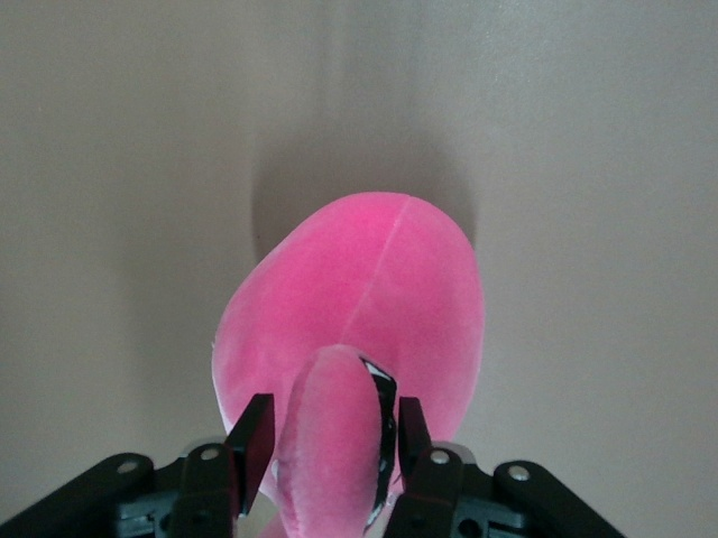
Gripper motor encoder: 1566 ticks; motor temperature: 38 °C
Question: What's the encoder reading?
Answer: The gripper motor encoder reads 1566 ticks.

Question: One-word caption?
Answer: Plush

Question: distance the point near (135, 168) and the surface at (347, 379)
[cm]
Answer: It comes to 26 centimetres.

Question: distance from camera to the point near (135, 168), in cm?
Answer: Close to 31 centimetres.

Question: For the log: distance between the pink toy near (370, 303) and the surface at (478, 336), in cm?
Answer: Approximately 8 centimetres.

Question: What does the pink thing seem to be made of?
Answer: Soft, velvety fabric

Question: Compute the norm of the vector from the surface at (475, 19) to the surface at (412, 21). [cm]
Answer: Approximately 4 centimetres.

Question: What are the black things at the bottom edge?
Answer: Gripper fingers

